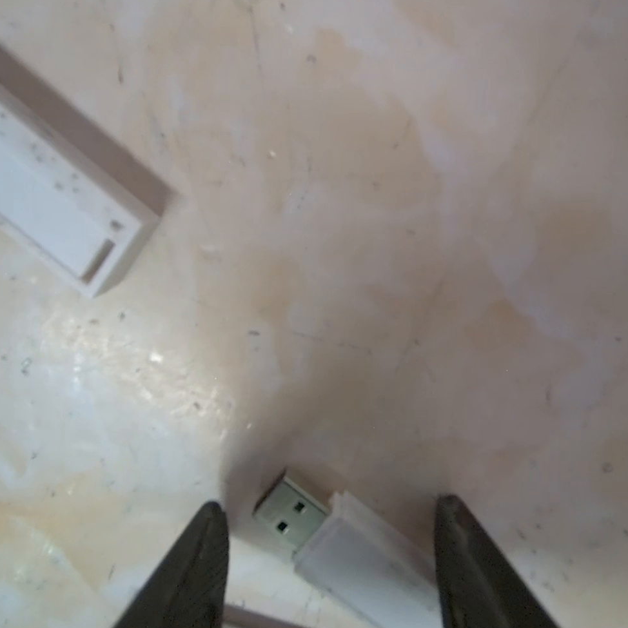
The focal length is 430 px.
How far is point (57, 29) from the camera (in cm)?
7.8
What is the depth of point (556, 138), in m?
0.078
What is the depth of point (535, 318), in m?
0.086
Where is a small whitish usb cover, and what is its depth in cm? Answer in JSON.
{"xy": [358, 560], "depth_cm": 9.5}
